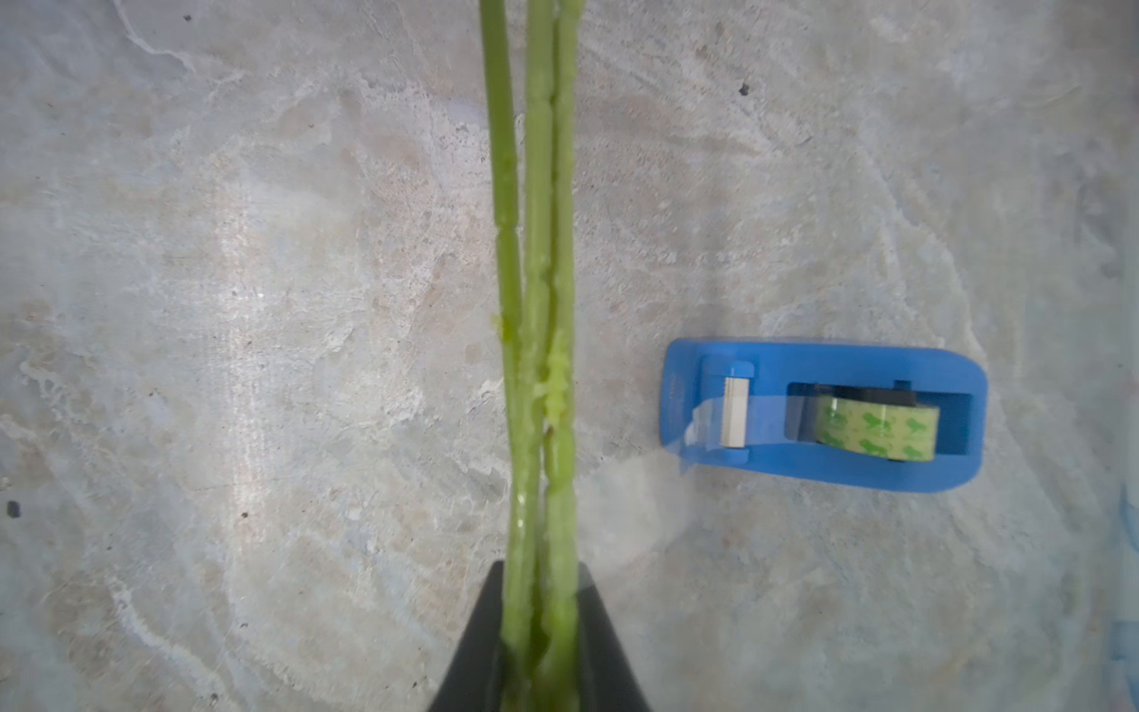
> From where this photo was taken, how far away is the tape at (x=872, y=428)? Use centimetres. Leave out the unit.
14.6
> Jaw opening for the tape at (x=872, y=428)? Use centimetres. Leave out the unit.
1.8
